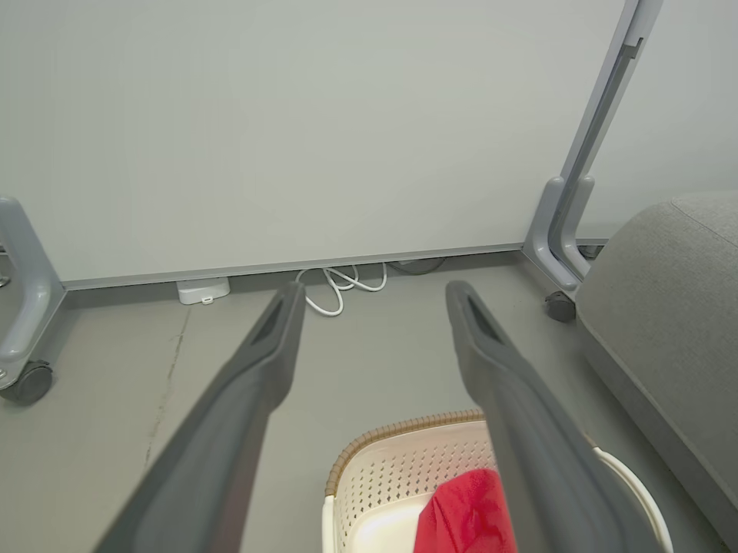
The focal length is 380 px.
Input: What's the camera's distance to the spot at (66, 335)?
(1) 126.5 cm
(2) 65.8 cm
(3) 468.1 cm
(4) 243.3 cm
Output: 2
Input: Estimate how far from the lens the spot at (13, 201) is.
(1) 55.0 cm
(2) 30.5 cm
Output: 1
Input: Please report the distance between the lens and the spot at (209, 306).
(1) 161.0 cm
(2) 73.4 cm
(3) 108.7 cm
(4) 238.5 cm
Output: 2
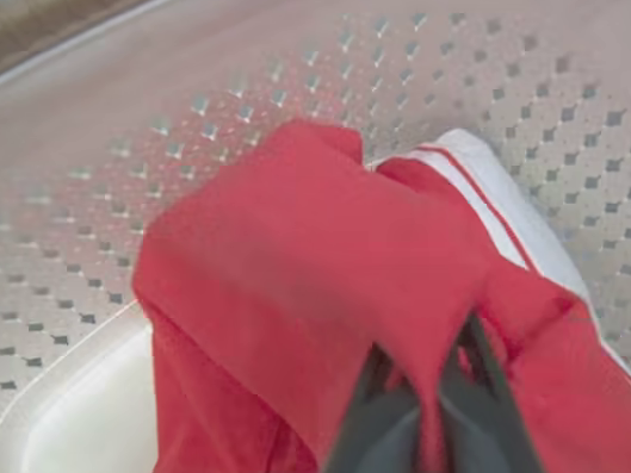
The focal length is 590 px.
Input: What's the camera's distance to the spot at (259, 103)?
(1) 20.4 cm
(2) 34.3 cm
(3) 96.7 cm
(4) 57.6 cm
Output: 1
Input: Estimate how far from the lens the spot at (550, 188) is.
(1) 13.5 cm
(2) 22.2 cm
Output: 2
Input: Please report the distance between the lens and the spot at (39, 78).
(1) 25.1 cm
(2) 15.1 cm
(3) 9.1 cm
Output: 2
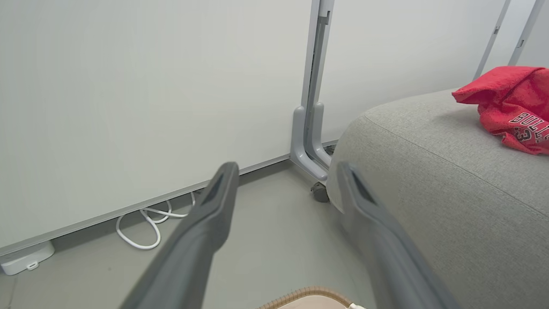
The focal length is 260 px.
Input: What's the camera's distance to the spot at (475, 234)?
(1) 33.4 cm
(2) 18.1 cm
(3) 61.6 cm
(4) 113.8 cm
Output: 1
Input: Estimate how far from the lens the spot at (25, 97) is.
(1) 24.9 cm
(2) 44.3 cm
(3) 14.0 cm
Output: 2
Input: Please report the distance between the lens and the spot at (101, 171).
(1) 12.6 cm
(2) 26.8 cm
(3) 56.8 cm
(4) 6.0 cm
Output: 3
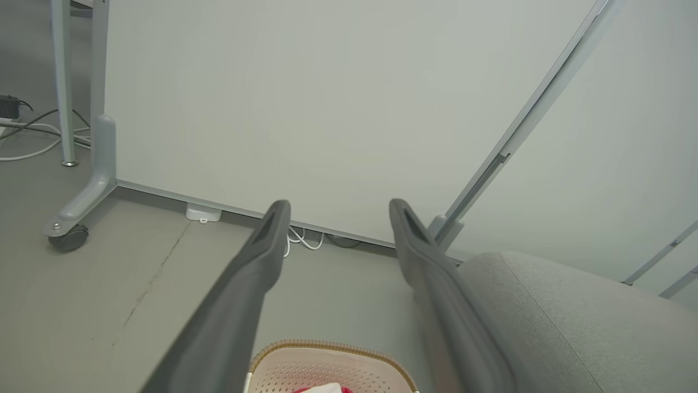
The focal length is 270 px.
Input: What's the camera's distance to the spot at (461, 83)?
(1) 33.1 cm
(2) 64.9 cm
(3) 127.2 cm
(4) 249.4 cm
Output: 2
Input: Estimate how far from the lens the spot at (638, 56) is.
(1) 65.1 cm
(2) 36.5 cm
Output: 1
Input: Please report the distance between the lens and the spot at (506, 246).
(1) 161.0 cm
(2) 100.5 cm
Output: 2
